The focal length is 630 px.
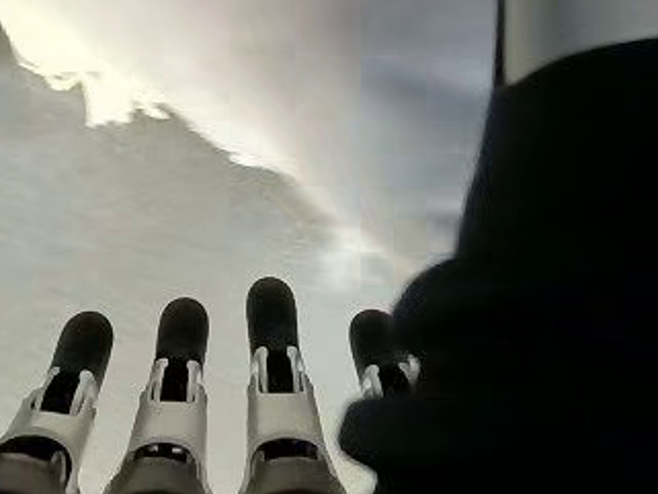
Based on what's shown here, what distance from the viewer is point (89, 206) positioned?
1.342ft

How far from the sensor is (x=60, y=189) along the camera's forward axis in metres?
0.396

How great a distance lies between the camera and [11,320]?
0.409 m

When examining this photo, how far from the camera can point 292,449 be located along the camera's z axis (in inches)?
4.55

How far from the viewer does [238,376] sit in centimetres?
51.0

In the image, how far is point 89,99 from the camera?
37.6 cm

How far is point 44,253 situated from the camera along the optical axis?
405 mm

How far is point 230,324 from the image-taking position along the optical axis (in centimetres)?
48.9

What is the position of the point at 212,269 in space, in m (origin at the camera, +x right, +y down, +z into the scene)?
(-0.087, 0.017, 0.466)

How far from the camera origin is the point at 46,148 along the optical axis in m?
0.382
